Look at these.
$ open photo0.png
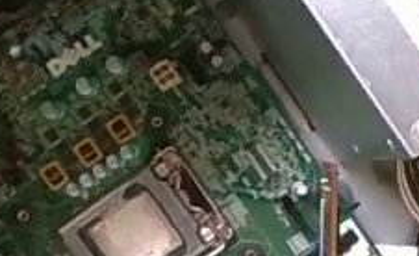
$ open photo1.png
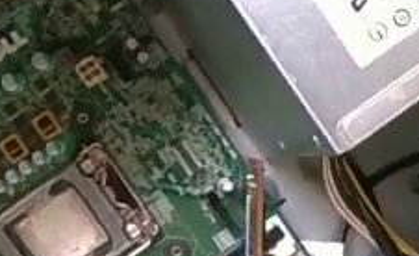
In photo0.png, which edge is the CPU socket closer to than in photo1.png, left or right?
right

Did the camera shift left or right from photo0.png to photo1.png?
right

